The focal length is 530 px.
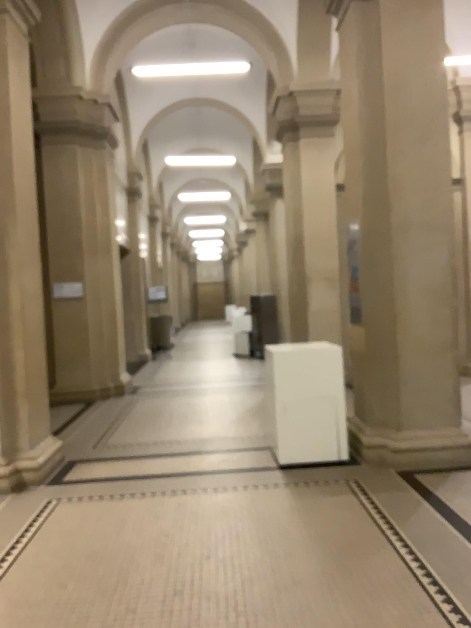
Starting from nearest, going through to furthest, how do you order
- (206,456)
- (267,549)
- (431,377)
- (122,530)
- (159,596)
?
(159,596)
(267,549)
(122,530)
(431,377)
(206,456)

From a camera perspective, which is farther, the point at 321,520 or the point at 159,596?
the point at 321,520

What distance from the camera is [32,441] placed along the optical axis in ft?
15.3

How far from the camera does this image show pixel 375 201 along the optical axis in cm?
448

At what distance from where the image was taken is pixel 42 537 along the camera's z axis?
3363 millimetres

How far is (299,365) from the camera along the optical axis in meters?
4.50

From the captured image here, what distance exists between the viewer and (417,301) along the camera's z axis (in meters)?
4.45

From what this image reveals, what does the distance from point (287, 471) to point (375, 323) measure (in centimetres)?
144

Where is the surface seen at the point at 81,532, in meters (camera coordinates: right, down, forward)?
(-1.00, 1.41, 3.40)

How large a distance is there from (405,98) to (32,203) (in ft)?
10.7

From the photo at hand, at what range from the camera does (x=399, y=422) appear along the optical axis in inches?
178

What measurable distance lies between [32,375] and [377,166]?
3462 millimetres

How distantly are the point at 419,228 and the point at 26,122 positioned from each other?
345 cm

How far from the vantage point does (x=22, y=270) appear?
445 centimetres

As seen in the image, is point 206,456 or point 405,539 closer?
point 405,539

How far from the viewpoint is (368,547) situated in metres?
3.03

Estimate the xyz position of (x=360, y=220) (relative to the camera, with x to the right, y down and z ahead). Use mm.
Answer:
(1067, -785, 4555)

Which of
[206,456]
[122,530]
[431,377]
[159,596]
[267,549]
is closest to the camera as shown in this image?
[159,596]

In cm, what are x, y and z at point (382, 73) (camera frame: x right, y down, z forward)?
(124, -202, 448)

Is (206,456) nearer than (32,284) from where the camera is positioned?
No

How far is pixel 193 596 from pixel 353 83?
413cm

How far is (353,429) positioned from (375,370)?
1.91 feet

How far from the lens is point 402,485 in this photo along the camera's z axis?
3.93 metres
